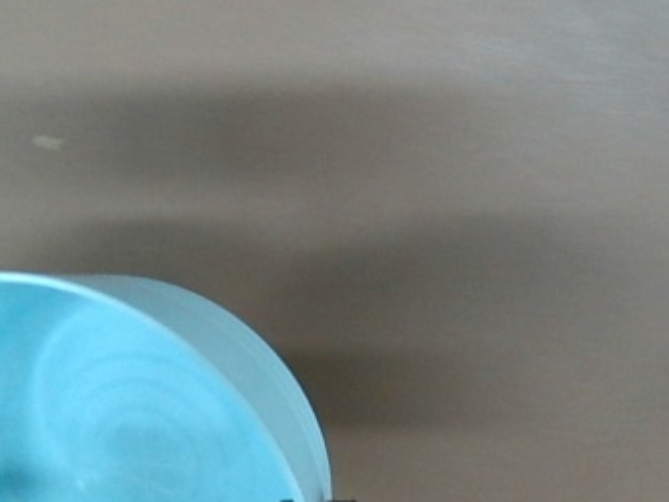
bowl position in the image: (28, 463)
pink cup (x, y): no pink cup in this image
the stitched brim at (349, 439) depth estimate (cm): not in view
